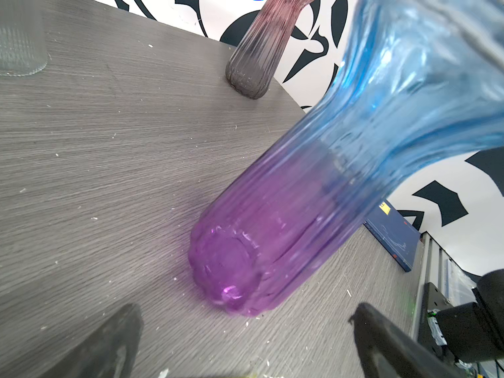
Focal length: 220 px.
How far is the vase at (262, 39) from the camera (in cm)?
44.0
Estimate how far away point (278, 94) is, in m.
0.624
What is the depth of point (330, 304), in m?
0.270
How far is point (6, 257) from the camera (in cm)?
14.7
